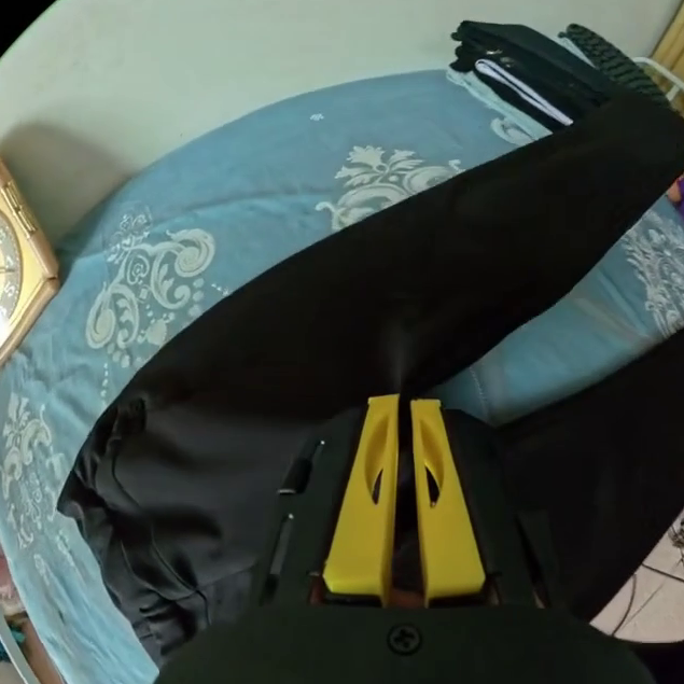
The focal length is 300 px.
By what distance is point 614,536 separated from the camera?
7.88 inches

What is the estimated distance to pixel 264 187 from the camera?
461 millimetres

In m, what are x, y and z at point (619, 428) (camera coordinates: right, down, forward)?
(0.330, 0.087, 0.249)

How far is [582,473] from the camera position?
0.238 m

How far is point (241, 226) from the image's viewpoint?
0.435 metres

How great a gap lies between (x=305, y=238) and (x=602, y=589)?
23.28 inches

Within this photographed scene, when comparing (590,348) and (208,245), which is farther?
(208,245)

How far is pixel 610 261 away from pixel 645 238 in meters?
0.158

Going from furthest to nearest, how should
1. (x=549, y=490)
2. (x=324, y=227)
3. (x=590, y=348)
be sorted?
1. (x=324, y=227)
2. (x=590, y=348)
3. (x=549, y=490)

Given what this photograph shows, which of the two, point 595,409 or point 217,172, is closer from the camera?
point 595,409

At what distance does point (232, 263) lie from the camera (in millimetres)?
411

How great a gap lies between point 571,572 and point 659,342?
1.210 ft

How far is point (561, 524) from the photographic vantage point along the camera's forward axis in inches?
8.70

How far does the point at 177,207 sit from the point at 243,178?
0.405 feet

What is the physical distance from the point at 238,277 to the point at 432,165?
346mm

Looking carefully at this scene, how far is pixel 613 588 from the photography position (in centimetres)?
17.3

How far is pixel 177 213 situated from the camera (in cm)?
47.0

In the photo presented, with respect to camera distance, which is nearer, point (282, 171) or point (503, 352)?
point (503, 352)

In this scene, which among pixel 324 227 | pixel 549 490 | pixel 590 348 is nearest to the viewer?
pixel 549 490

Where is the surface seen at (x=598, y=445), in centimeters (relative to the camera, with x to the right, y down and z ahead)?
(29.0, 10.5, 24.6)

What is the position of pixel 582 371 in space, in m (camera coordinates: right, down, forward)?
(0.292, 0.022, 0.294)

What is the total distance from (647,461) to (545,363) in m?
0.198

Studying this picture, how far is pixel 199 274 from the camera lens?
0.413 meters
